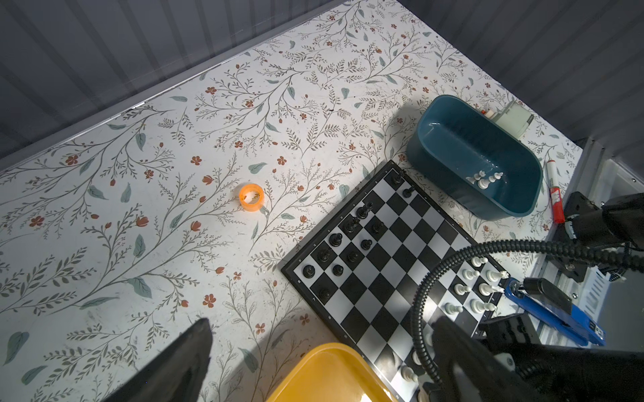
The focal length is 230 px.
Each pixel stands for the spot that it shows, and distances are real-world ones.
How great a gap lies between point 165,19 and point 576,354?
0.658 meters

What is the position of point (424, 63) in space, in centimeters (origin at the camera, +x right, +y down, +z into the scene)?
(26.3, -33.1, 58.4)

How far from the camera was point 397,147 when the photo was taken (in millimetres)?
471

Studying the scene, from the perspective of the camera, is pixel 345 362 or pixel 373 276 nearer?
pixel 345 362

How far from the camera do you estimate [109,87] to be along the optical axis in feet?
1.291

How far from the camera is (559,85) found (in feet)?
1.889

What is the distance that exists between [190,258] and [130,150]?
201 millimetres

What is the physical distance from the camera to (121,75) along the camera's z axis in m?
0.394

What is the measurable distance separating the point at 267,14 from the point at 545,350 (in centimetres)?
69.6

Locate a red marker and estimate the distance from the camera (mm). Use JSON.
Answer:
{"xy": [553, 194], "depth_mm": 490}

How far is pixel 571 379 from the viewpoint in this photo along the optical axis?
0.176 metres

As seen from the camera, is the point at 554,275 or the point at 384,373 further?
the point at 554,275

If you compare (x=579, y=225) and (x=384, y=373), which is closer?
(x=384, y=373)

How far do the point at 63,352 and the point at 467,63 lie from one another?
3.085 feet

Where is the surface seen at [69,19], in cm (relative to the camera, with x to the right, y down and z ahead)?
(-34.3, -23.0, 30.7)

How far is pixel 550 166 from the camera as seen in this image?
51.7cm

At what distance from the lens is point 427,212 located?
1.342 ft

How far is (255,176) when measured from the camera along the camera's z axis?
392 millimetres
